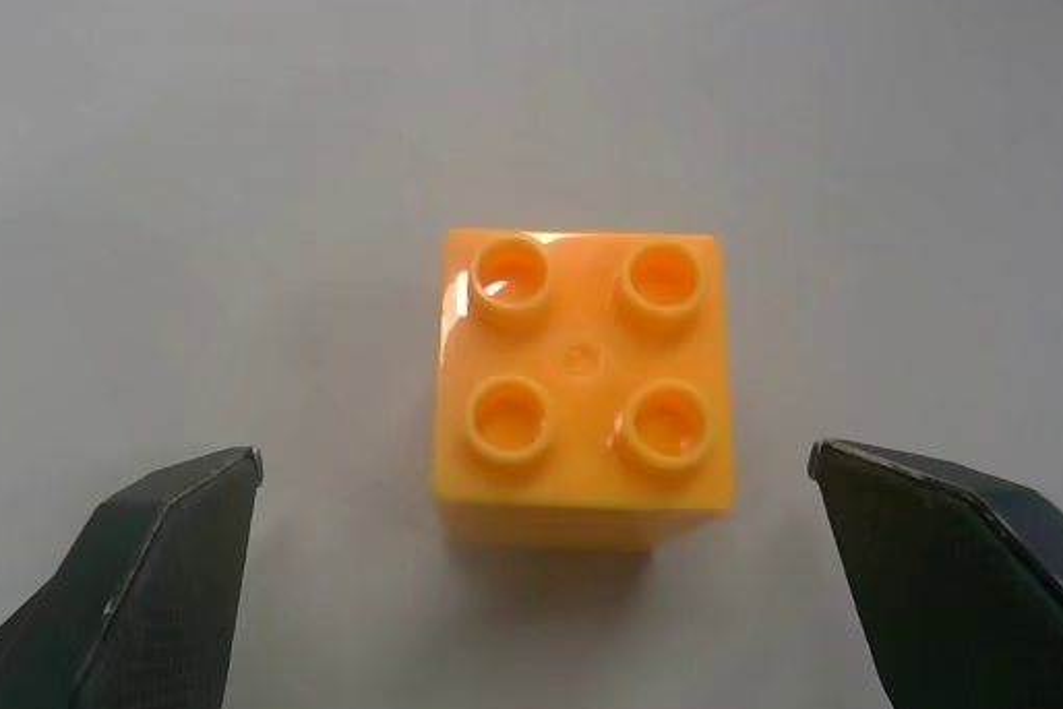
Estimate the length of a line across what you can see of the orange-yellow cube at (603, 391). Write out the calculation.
Physical span ≈ 3.3 cm
Opposite edges: (435, 389), (729, 394)
Span in pixels = √((729 − 435)² + (394 − 389)²) = 294 px
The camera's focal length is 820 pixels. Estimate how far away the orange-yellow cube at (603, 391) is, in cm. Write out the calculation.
Distance = focal length × physical span ÷ span in pixels = 820 × 3.3 ÷ 294 = 9.2 cm
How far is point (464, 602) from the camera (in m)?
0.112
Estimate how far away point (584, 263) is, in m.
0.098
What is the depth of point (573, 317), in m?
0.097
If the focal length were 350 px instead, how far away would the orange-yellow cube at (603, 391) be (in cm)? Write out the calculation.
Distance = focal length × physical span ÷ span in pixels = 350 × 3.3 ÷ 294 = 3.9 cm
